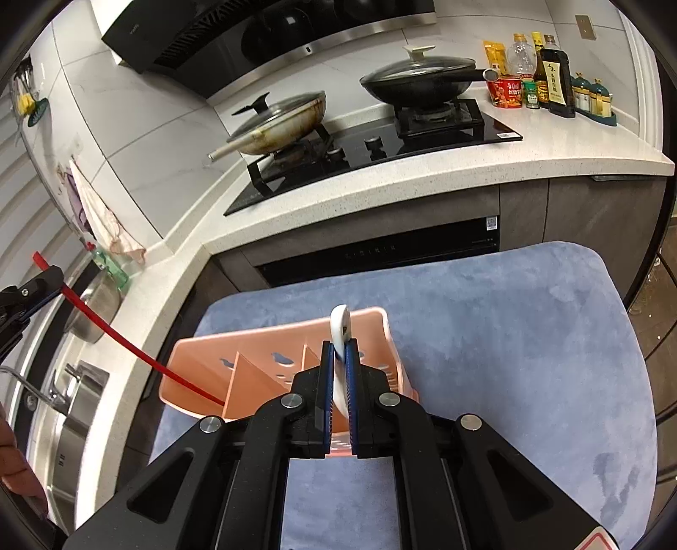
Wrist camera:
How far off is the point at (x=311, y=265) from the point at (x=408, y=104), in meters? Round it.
0.48 m.

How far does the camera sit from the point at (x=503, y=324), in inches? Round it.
10 in.

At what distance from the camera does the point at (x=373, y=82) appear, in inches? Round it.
19 in.

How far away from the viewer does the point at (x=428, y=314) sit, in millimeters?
294 mm.

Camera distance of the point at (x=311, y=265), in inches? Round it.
24 in.

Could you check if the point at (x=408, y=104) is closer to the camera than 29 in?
Yes.

